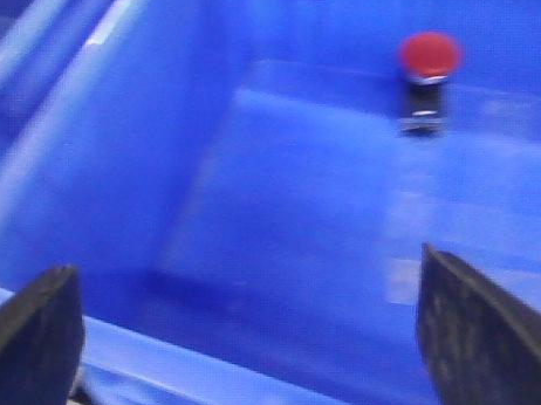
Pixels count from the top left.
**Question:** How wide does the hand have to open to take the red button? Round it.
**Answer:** I'd say 4 centimetres.

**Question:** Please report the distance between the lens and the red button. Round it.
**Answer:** Estimated at 39 centimetres.

